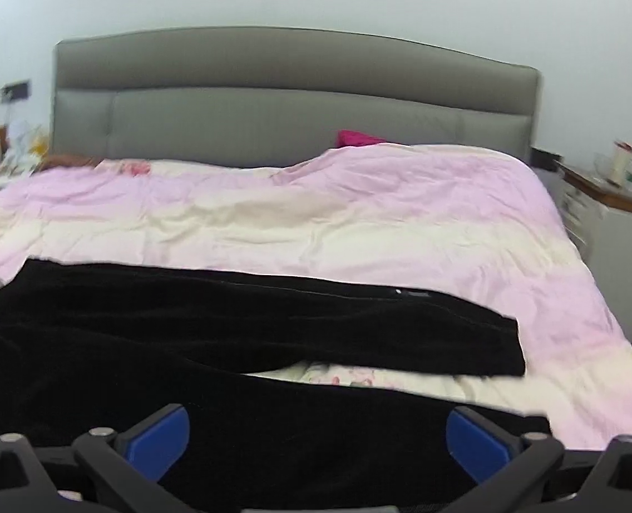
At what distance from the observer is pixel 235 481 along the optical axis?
0.394 m

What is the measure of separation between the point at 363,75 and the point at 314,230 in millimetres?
777

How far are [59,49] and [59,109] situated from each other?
27.3cm

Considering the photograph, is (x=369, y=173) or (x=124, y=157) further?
(x=124, y=157)

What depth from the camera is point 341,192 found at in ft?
3.268

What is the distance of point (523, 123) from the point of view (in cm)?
144.2

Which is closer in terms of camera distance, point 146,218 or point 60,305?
point 60,305

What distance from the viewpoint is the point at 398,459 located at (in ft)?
1.427

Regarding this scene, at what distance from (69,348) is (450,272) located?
2.253ft

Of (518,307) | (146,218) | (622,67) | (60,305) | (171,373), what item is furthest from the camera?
(622,67)

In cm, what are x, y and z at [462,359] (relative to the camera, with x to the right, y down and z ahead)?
(22.9, 15.7, 61.1)

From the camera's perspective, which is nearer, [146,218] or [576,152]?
[146,218]

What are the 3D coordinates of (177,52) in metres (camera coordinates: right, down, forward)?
(-0.503, -0.766, 1.353)

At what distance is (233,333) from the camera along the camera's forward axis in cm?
60.0

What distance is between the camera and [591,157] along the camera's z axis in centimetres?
158.1

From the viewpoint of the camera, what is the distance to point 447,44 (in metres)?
1.436

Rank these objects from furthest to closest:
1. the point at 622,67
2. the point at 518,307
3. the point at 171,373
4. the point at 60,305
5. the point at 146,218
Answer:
1. the point at 622,67
2. the point at 146,218
3. the point at 518,307
4. the point at 60,305
5. the point at 171,373

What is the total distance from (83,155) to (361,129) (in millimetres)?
1045

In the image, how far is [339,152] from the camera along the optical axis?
1.160 metres

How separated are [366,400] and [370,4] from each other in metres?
1.453

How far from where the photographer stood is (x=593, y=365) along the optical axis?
0.595 metres

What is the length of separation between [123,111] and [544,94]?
167.0 cm

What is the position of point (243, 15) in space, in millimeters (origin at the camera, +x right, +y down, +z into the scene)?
(-272, -938, 1401)
